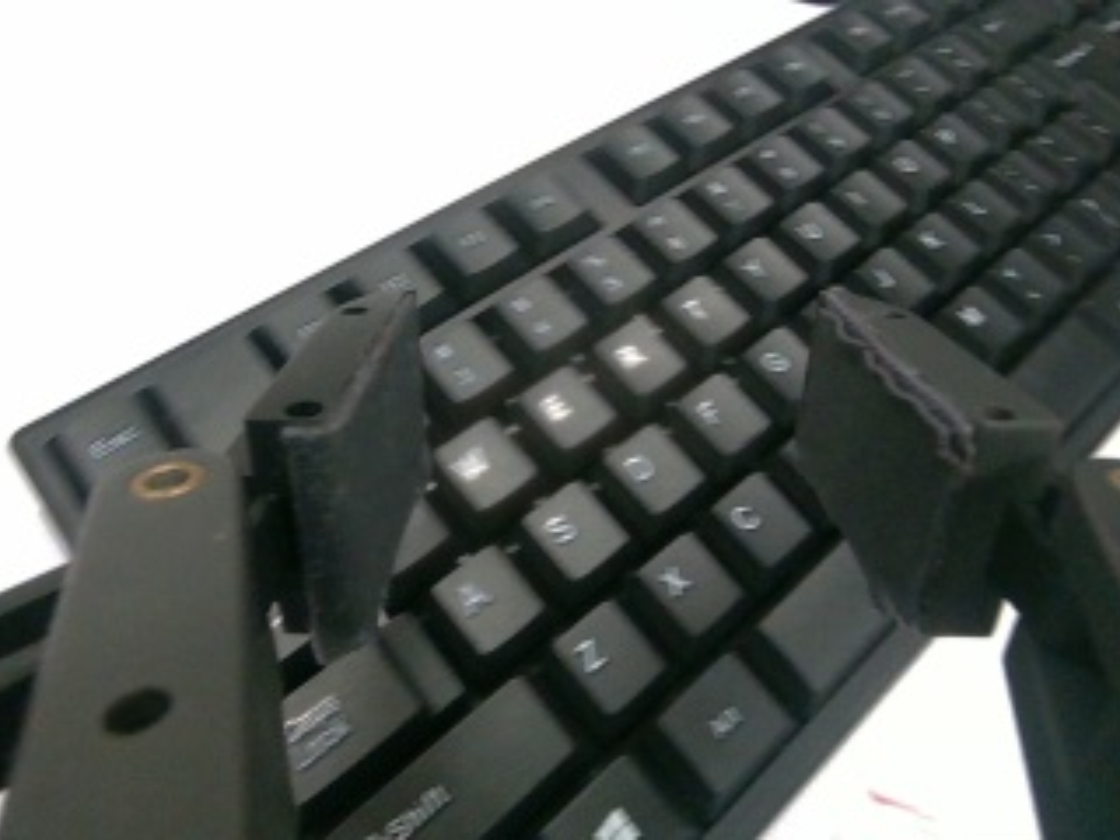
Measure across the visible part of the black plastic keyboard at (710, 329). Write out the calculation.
Physical size ≈ 13.0 cm
Opposite edges: (606, 127), (893, 680)
Size in pixels = √((893 − 606)² + (680 − 127)²) = 623 px
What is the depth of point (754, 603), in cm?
13.2
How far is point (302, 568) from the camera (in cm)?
8.0
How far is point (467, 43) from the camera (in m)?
0.219
